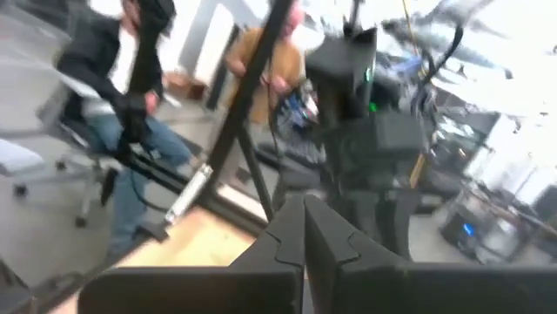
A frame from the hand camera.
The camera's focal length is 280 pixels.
how far away is the surface at <258, 64> from the surface at <204, 19>
Answer in a sentence.
Going straight from the surface at <204, 19> to the surface at <258, 64> covers 186.0 inches.

Where along the depth axis is the surface at <303, 201>, counting from the camera? Answer in a sentence.
The z-distance from the camera to the surface at <303, 201> is 3.8 inches.

Which has the larger distance to the camera, the surface at <78, 138> or the surface at <204, 19>? Answer in a sentence.
Given the surface at <78, 138> and the surface at <204, 19>, the farther one from the lens is the surface at <204, 19>.

Tell me how far into the scene the surface at <226, 222> sits, measured from the camera. Answer in a sentence.
From the lens, the surface at <226, 222> is about 27.1 inches away.

From where this photo was taken, how far away is the surface at <23, 273>? Answer in a sentence.
The distance between the camera and the surface at <23, 273> comes out to 46.3 inches.

